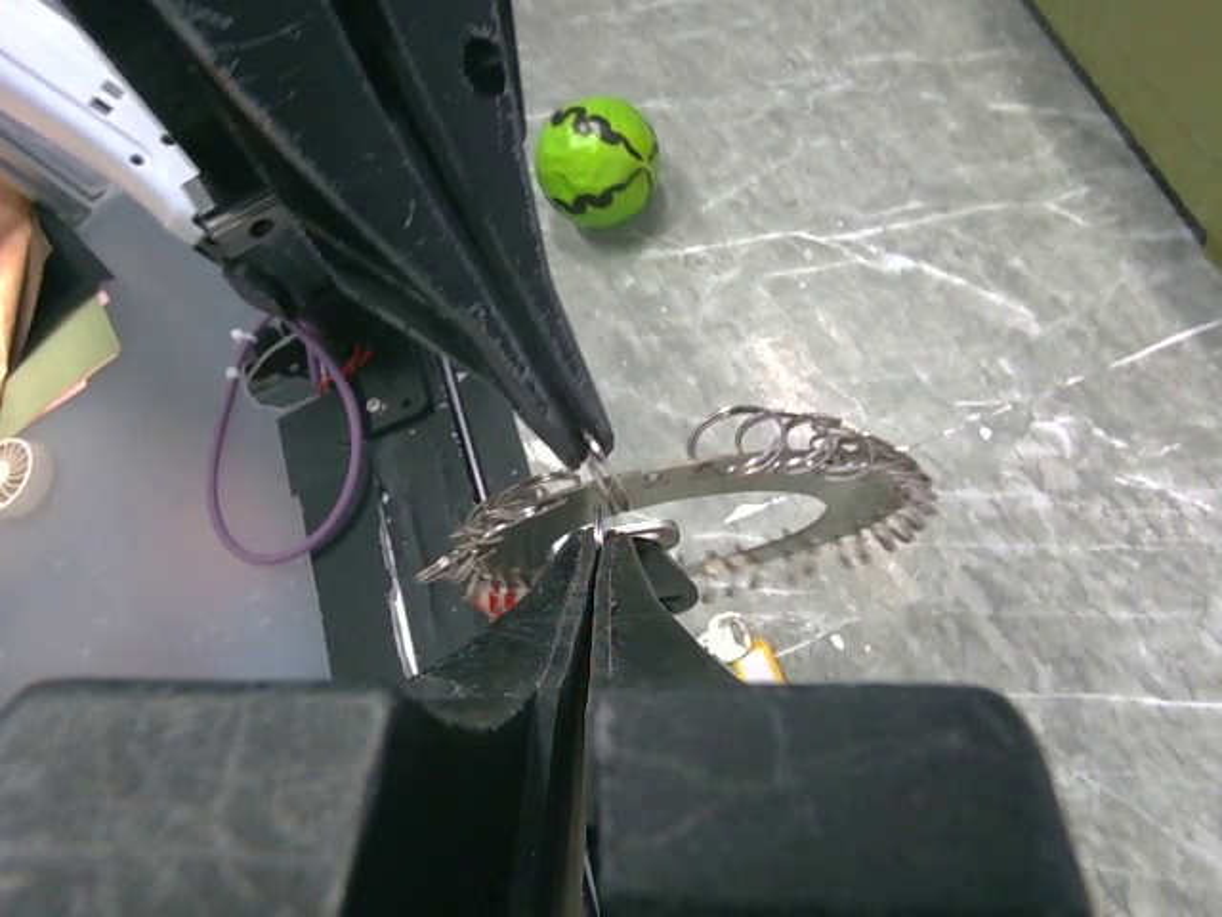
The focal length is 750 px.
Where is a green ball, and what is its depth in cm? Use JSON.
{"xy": [596, 159], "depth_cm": 46.3}
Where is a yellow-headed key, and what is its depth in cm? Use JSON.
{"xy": [741, 654], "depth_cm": 40.4}
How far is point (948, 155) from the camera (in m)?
0.483
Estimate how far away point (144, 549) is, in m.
0.531
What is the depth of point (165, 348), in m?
0.595
